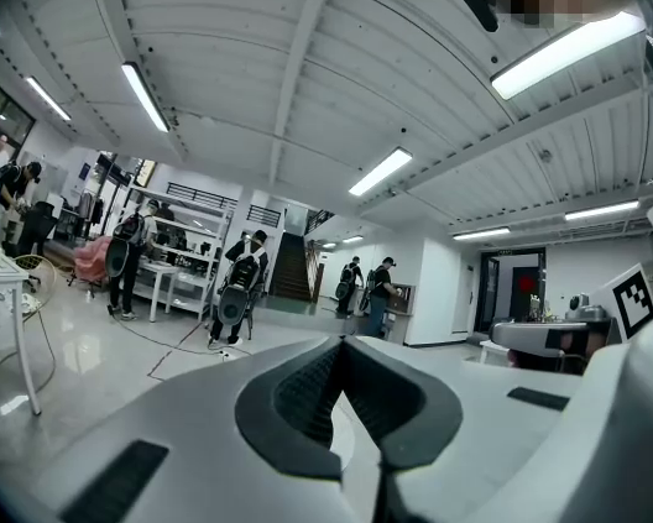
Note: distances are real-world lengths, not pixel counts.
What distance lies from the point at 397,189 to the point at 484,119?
148.7 cm

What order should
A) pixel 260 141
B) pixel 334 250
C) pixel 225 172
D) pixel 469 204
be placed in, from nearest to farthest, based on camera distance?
1. pixel 260 141
2. pixel 469 204
3. pixel 225 172
4. pixel 334 250

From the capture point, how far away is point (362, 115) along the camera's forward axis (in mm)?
1651

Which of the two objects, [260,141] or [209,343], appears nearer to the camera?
[209,343]

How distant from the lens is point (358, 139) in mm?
2044

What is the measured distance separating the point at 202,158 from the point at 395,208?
420.7 centimetres

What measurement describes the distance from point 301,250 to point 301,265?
0.468 m

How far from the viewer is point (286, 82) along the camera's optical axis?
1208 mm

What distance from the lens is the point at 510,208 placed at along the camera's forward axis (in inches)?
94.38

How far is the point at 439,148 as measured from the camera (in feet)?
5.880

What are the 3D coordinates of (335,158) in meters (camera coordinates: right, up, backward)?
(0.125, 1.526, -2.517)

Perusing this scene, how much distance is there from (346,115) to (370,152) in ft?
2.233

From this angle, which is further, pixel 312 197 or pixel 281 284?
pixel 281 284

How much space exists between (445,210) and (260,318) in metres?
4.305

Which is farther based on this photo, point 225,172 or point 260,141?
point 225,172

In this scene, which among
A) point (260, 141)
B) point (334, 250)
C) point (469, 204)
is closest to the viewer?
point (260, 141)

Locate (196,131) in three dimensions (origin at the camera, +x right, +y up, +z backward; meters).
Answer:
(-2.173, 2.060, -2.286)

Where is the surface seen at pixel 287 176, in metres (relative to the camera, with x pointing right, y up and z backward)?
(-0.784, 1.669, -3.406)

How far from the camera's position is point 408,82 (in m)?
1.111

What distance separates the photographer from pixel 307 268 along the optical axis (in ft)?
19.080

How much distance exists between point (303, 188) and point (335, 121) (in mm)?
2046

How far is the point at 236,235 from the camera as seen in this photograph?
337.0 cm

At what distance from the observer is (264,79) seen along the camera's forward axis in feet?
4.457
